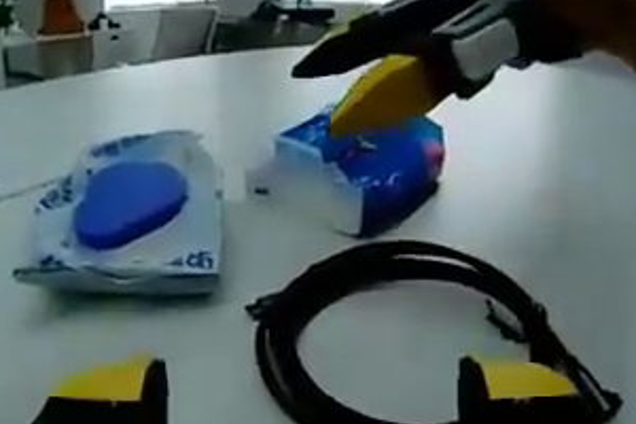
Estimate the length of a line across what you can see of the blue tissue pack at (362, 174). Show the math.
True span ≈ 13.6 cm
Opposite edges: (260, 165), (438, 181)
Span in the image = sqrt((438 - 260)^2 + (181 - 165)^2) = 179 px
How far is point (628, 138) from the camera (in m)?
0.53
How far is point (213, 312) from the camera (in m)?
0.20
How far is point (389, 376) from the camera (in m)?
0.17
